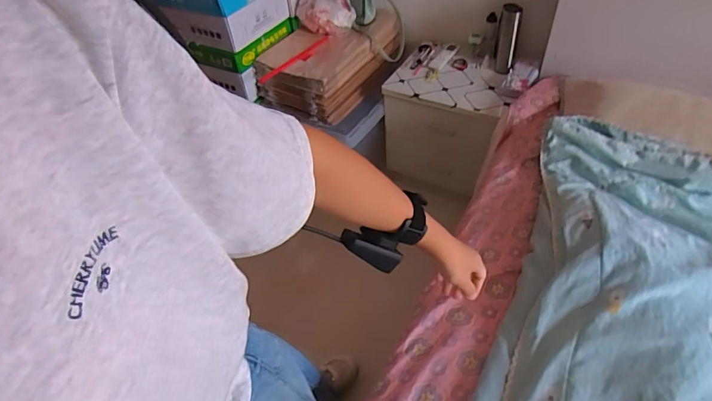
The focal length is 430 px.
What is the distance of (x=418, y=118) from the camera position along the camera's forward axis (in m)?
1.548

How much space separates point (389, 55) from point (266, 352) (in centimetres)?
135.2

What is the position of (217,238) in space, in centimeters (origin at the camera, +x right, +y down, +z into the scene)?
(-8.7, 2.3, 27.3)

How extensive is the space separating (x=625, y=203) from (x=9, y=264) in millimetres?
1129

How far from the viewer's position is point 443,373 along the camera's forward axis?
82.8 centimetres

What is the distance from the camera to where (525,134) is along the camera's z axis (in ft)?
4.169

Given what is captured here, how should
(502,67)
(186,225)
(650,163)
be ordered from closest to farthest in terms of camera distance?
1. (186,225)
2. (650,163)
3. (502,67)

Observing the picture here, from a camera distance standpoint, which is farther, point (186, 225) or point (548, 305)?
point (548, 305)

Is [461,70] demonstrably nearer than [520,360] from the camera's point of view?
No

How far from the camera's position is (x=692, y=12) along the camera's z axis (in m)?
1.193

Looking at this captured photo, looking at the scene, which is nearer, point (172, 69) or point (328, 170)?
point (172, 69)

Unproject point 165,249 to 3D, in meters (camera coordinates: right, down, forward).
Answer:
(-0.104, 0.026, 0.238)

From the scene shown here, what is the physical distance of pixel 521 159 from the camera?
1.195 m

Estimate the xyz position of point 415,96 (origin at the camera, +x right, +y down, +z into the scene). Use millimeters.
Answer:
(204, -361, 1484)

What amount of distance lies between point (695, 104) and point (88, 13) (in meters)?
1.330

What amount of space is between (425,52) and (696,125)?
2.912 feet

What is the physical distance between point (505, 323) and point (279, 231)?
0.680m

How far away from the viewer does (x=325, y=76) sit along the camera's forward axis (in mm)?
1436

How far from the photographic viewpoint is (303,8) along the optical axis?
1.612 m

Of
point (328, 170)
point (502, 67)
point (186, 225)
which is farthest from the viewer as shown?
point (502, 67)

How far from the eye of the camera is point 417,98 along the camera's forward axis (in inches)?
58.56

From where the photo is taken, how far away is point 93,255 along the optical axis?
0.196 meters

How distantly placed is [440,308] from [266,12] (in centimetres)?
121.3
